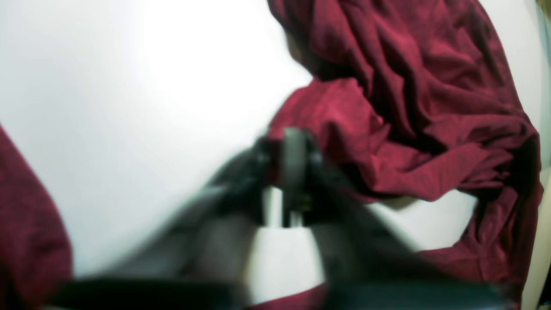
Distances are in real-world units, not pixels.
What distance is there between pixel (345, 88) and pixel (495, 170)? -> 22.5 centimetres
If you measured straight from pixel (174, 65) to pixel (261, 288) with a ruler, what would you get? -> 12.3 centimetres
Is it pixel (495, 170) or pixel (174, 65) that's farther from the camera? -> pixel (495, 170)
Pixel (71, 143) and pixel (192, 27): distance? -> 6.9 centimetres
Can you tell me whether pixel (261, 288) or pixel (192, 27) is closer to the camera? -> pixel (192, 27)
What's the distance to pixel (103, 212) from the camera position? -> 9.3 centimetres
